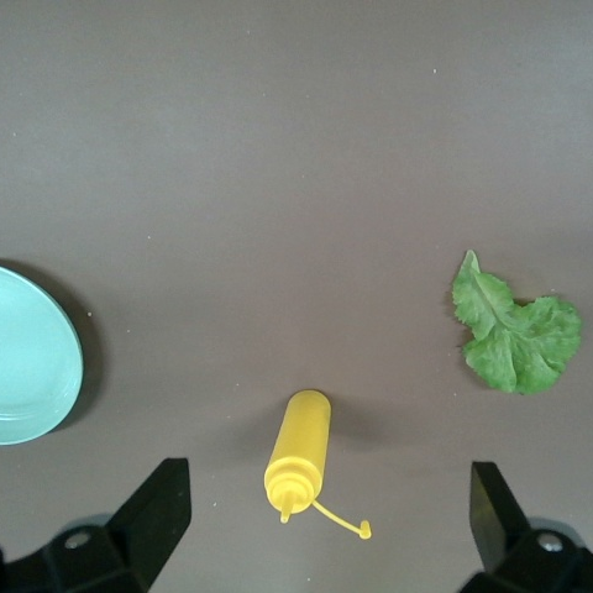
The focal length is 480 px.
To move the view from the leaf over to the yellow squeeze bottle at [295, 468], should the frame pan right or left? Answer in JSON.
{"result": "left"}
Told to pick the object farther right in the photo, which should the robot choose: the yellow squeeze bottle at [295, 468] or the leaf? Answer in JSON.
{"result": "the leaf"}
Reading the photo as a north-up map, which of the leaf or the yellow squeeze bottle at [295, 468] would you reach first when walking in from its northern edge? Answer in JSON.
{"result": "the leaf"}
Picture a shutter sliding down over the image from the top. Which gets covered first: the yellow squeeze bottle at [295, 468] or the leaf? Answer in JSON.
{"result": "the leaf"}
